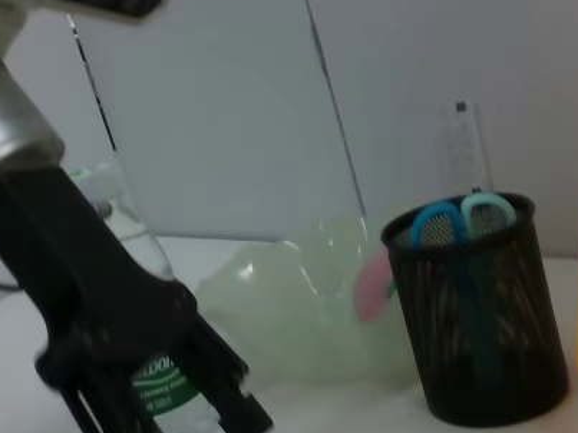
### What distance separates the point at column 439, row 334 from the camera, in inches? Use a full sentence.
Looking through the camera, the point at column 439, row 334 is about 18.3 inches away.

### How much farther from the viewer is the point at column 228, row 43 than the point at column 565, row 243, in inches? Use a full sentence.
The distance from the camera to the point at column 228, row 43 exceeds that to the point at column 565, row 243 by 7.6 inches.

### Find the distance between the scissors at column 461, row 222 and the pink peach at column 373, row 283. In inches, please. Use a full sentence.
The pink peach at column 373, row 283 lies at a distance from the scissors at column 461, row 222 of about 6.8 inches.

